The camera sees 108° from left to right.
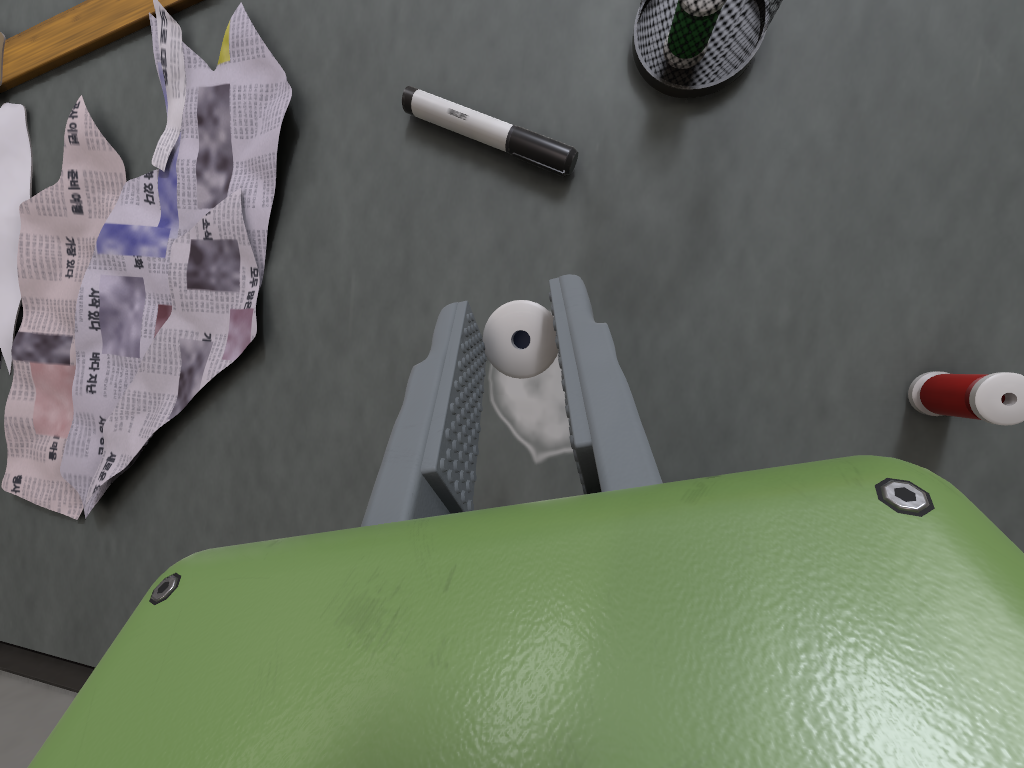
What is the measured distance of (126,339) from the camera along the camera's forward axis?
337 mm

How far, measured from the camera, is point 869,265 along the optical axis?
241 millimetres

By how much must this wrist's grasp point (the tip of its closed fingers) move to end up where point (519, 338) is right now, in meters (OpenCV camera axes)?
(0.001, 0.016, -0.004)

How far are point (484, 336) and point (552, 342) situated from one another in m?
0.025

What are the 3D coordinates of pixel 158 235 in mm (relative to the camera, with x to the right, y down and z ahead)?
(-308, -129, 326)

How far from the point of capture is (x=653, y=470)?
0.062m

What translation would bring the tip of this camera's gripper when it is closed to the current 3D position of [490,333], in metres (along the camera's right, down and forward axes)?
(-0.009, 0.015, -0.008)

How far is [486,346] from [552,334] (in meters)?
0.024

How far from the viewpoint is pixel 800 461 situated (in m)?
0.253

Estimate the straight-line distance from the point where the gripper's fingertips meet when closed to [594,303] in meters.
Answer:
0.144

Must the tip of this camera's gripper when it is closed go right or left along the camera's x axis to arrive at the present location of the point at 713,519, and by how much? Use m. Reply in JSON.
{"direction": "right", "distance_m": 0.021}

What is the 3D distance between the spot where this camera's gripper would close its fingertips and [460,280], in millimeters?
158

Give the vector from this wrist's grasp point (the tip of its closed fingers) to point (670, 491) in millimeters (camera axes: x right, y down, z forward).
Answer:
(18, 46, -96)

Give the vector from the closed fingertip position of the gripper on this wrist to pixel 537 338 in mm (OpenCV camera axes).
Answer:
(8, 17, -10)

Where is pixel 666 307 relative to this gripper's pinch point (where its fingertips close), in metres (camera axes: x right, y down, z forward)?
(0.107, -0.021, 0.121)

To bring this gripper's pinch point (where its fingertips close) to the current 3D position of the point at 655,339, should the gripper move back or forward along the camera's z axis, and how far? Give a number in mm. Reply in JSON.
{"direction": "forward", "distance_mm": 123}

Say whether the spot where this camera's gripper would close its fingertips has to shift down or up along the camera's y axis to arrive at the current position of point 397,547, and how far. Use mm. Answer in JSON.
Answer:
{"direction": "down", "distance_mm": 54}

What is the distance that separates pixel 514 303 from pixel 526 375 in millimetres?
26

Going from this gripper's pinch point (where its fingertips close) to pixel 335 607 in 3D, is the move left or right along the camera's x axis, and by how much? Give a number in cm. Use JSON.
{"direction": "left", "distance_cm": 2.3}

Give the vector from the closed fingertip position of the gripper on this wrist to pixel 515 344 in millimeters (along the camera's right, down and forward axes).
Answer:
(0, 18, -4)
